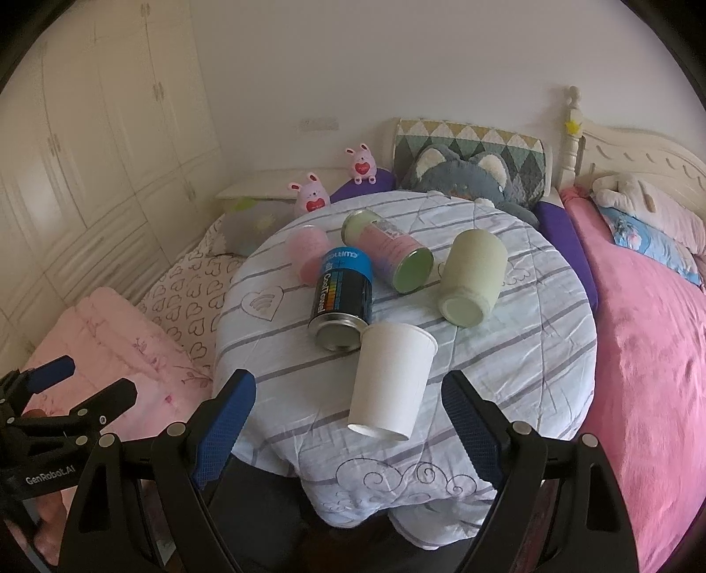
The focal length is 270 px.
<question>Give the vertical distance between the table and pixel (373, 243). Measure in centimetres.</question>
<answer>5.0 centimeters</answer>
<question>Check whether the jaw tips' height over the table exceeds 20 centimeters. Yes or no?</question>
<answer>no</answer>
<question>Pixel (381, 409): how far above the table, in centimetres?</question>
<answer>4.9 centimeters</answer>
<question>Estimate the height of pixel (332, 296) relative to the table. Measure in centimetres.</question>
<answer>5.8 centimeters</answer>
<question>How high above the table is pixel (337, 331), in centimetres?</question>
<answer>3.7 centimeters</answer>
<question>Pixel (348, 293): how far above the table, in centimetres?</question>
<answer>5.6 centimeters</answer>
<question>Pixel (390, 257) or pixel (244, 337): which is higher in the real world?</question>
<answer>pixel (390, 257)</answer>
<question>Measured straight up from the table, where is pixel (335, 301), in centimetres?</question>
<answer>5.8 centimeters</answer>
